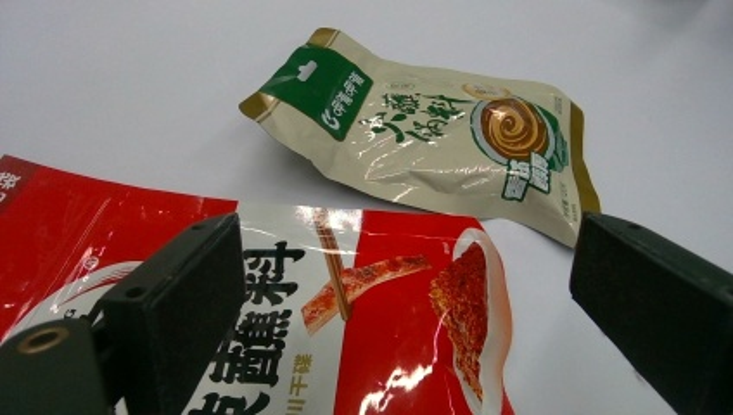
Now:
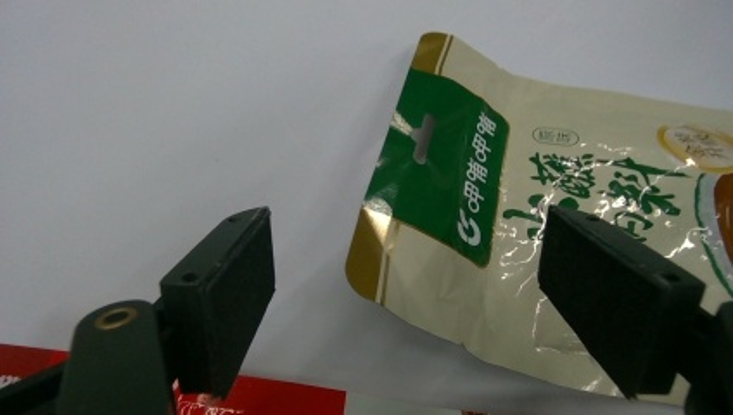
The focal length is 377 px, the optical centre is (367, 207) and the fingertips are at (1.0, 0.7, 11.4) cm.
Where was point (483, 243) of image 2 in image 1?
[341, 130]
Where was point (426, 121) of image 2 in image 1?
[310, 64]
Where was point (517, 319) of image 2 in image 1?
[356, 167]
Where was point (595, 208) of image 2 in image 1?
[417, 118]
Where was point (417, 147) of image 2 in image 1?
[301, 74]
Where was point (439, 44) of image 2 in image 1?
[330, 34]
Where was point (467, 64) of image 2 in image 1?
[348, 47]
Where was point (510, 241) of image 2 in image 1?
[359, 132]
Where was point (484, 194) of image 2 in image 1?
[347, 110]
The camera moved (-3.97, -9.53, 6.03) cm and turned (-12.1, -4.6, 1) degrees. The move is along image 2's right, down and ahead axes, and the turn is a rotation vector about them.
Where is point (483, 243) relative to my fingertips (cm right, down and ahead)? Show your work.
Match in image 1: (341, 130)
Lens distortion: small
Without the rotation = (341, 130) rotated by (12.1, 4.6, -1) degrees = (369, 42)
Disparity in y = 42 - 243 = -201 px
Pixels from centre = 42 - 207 = -165 px
Depth = (focal length * move down - pixels from centre * move ahead) / disparity = (377 * (-9.53) - (-165) * 6.03) / (-201) = (-3592.81 - (-994.95)) / (-201) = -2597.86 / (-201) = 12.9 cm
Right of the camera = (x - centre x) * depth / focal length = (483 - 367) * 12.9 / 377 = 4.0 cm
Down from the camera = (y - centre y) * depth / focal length = (243 - 207) * 12.9 / 377 = 1.2 cm
Offset = (right, down, depth) - fingertips = (4.0, 1.2, 12.9) - (1.0, 0.7, 11.4) = (3.0, 0.5, 1.5) cm
Between the fingers? maybe
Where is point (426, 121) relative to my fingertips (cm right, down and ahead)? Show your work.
Match in image 1: (310, 64)
Lens distortion: small
Without the rotation = (310, 64) rotated by (12.1, 4.6, -1) degrees = (333, -34)
Disparity in y = -34 - 121 = -155 px
Pixels from centre = -34 - 207 = -241 px
Depth = (focal length * move down - pixels from centre * move ahead) / disparity = (377 * (-9.53) - (-241) * 6.03) / (-155) = (-3592.81 - (-1453.23)) / (-155) = -2139.58 / (-155) = 13.8 cm
Right of the camera = (x - centre x) * depth / focal length = (426 - 367) * 13.8 / 377 = 2.2 cm
Down from the camera = (y - centre y) * depth / focal length = (121 - 207) * 13.8 / 377 = -3.1 cm
Offset = (right, down, depth) - fingertips = (2.2, -3.1, 13.8) - (1.0, 0.7, 11.4) = (1.2, -3.8, 2.4) cm
Between the fingers? no
